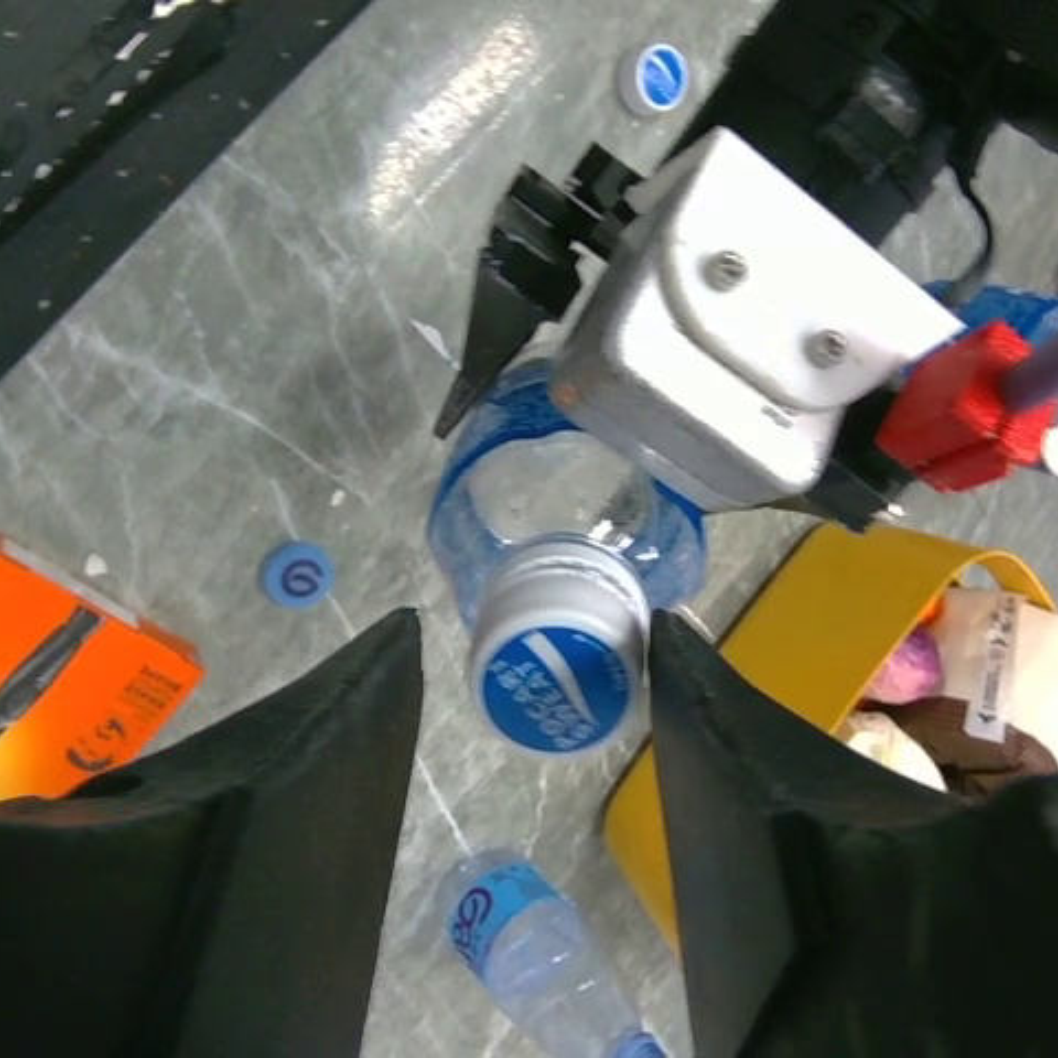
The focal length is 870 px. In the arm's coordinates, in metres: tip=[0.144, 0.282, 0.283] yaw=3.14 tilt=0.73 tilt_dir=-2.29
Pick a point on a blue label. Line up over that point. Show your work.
Blue label: pixel (554, 682)
Going straight down, the gripper lands at: (532, 631)
Gap right in the picture ≈ -0.003 m
Gap up in the picture ≈ -0.003 m
Picture right, in the arm's axes = (cos(yaw), sin(yaw)) = (cos(3.14), sin(3.14)) = (-1.000, 0.002)
Picture up, in the arm's axes = (-sin(yaw), cos(yaw)) = (-0.002, -1.000)
Move = gap right · picture right + gap up · picture up = -0.003 · (-1.000, 0.002) + (-0.003) · (-0.002, -1.000) = (0.003, 0.003) m
Goal = tip + move = (0.144, 0.282) + (0.003, 0.003) = (0.147, 0.285) m
Length of the move = √(0.003² + 0.003²) = 0.004 m
Lined up before the move (within 0.02 m)? 0.004 < 0.02, so yes
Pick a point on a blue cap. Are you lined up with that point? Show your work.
Blue cap: pixel (298, 571)
Going straight down, the gripper lands at: (532, 631)
Gap right in the picture ≈ 0.016 m (as if seen from straight overhead; perspective puts the point's pixel left of the landing spot)
Gap up in the picture ≈ -0.091 m (as if seen from straight overhead; perspective puts the point's pixel above the landing spot)
Picture right, in the arm's axes = (cos(yaw), sin(yaw)) = (cos(3.14), sin(3.14)) = (-1.000, 0.002)
Picture up, in the arm's axes = (-sin(yaw), cos(yaw)) = (-0.002, -1.000)
Move = gap right · picture right + gap up · picture up = 0.016 · (-1.000, 0.002) + (-0.091) · (-0.002, -1.000) = (-0.016, 0.091) m
Goal = tip + move = (0.144, 0.282) + (-0.016, 0.091) = (0.128, 0.373) m
Length of the move = √((-0.016)² + 0.091²) = 0.092 m
Lined up (within 0.02 m)? 0.092 ≥ 0.02, so no
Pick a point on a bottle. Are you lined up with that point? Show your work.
Bottle: pixel (519, 935)
Going straight down, the gripper lands at: (532, 631)
Gap right in the picture ≈ 0.092 m
Gap up in the picture ≈ -0.293 m
Picture right, in the arm's axes = (cos(yaw), sin(yaw)) = (cos(3.14), sin(3.14)) = (-1.000, 0.002)
Picture up, in the arm's axes = (-sin(yaw), cos(yaw)) = (-0.002, -1.000)
Move = gap right · picture right + gap up · picture up = 0.092 · (-1.000, 0.002) + (-0.293) · (-0.002, -1.000) = (-0.091, 0.293) m
Goal = tip + move = (0.144, 0.282) + (-0.091, 0.293) = (0.053, 0.575) m
Length of the move = √((-0.091)² + 0.293²) = 0.307 m
Lined up (within 0.02 m)? 0.307 ≥ 0.02, so no
